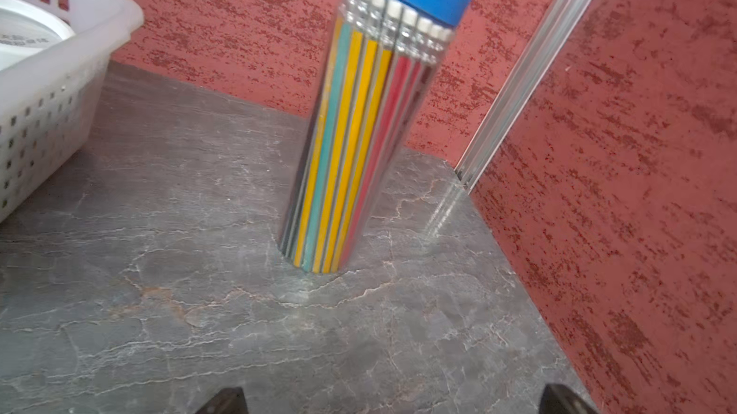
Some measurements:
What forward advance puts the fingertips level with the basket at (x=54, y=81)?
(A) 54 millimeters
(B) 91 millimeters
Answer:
B
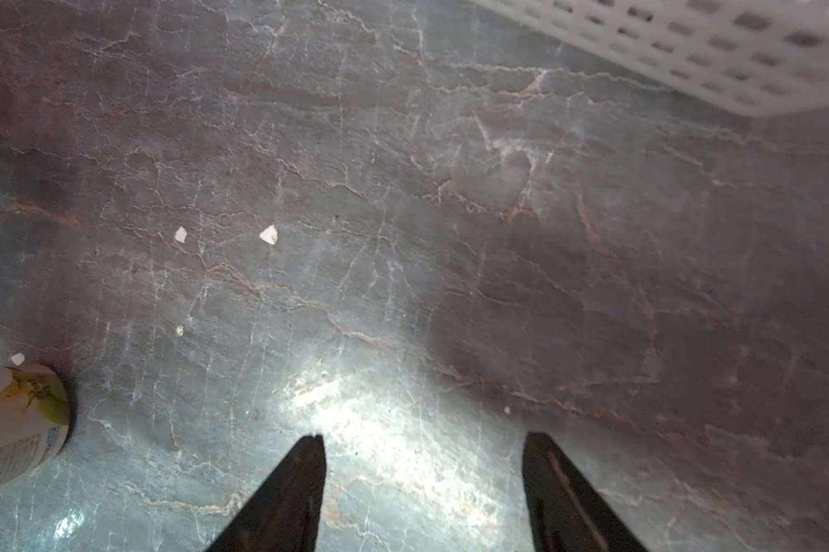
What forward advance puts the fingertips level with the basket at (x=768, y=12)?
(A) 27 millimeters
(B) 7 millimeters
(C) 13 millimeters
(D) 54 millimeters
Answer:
A
